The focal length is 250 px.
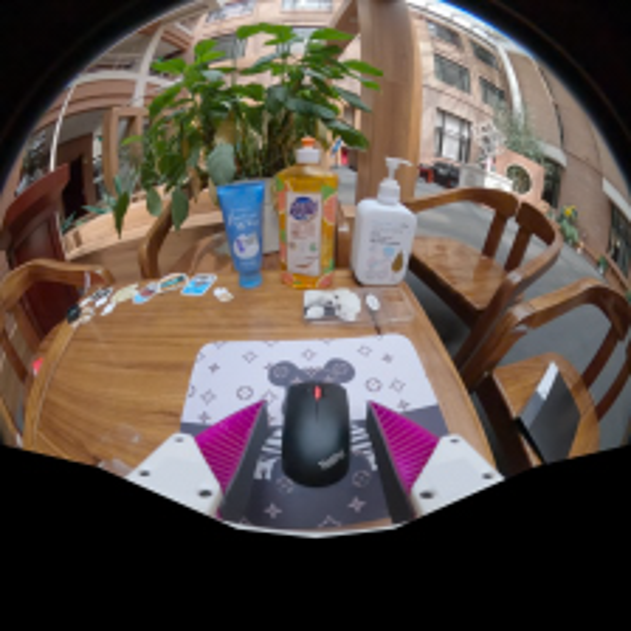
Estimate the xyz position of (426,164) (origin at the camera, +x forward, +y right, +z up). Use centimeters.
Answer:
(516.0, 294.9, 399.3)

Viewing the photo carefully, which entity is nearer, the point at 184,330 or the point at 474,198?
the point at 184,330

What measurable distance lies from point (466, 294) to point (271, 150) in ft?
2.434

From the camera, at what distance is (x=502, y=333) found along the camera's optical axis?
408 mm

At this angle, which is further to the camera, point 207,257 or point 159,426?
point 207,257

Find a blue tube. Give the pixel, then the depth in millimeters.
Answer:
[246,226], 321 millimeters

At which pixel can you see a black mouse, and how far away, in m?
(316,429), 0.174 m

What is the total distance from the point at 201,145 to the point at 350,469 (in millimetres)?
807

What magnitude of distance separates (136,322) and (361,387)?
0.334 metres

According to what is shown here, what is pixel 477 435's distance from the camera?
0.185 meters

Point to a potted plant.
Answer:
(226, 100)

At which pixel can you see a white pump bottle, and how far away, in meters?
(384,232), 0.328 meters

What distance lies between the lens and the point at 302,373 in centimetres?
25.3

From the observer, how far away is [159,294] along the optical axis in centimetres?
36.1

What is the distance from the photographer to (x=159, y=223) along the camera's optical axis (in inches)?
26.81

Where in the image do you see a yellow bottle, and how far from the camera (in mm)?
(308, 215), 304 mm

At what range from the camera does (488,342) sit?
0.444 meters

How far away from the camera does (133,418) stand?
0.621 ft

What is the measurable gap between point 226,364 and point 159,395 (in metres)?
0.088

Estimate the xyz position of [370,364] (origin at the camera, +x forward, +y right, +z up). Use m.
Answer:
(0.261, 0.059, -0.054)

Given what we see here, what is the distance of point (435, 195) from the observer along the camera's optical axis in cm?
95.3

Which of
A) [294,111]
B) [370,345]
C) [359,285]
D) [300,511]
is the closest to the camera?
[300,511]

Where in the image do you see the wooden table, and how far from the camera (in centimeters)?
(114,353), 25.3 centimeters
